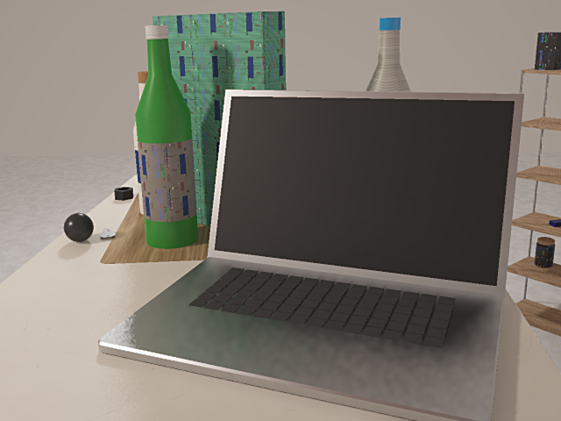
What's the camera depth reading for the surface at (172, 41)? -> It's about 90.5 centimeters away.
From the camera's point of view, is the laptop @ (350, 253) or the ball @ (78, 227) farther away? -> The ball, it's more distant.
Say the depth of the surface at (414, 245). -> Roughly 71.4 centimeters.
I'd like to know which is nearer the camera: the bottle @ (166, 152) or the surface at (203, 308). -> The surface at (203, 308) is nearer.
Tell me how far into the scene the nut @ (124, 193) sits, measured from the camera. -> The camera is 110.6 centimeters from the nut @ (124, 193).
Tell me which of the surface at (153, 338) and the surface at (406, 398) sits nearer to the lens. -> The surface at (406, 398).
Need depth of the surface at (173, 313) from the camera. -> It's 64.7 centimeters away.
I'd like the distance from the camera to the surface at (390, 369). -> 54.0 centimeters or so.
